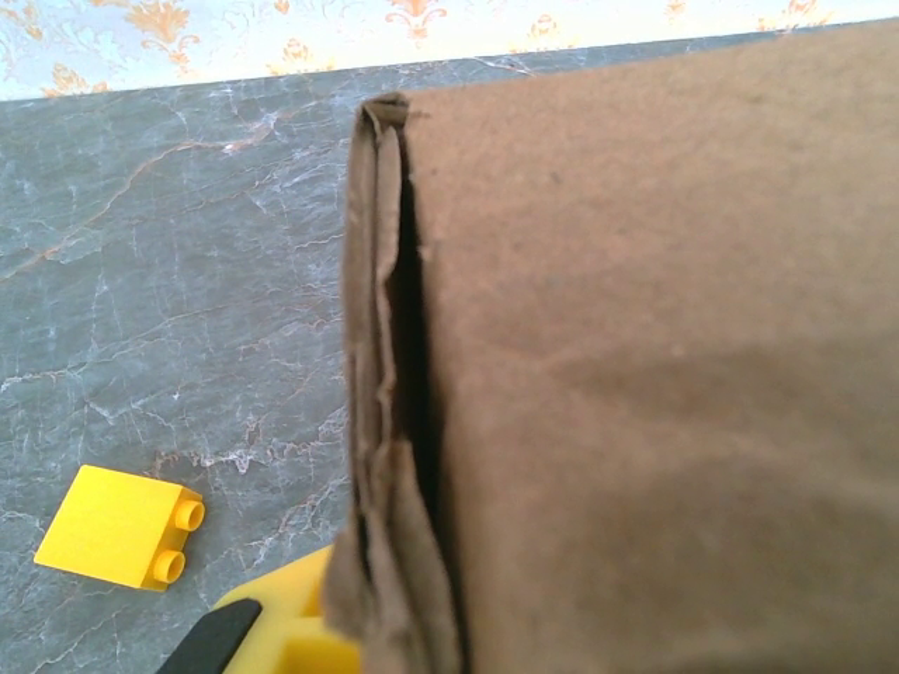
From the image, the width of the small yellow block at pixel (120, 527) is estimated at 4.2 cm.
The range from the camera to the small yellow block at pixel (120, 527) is 17.3 cm.
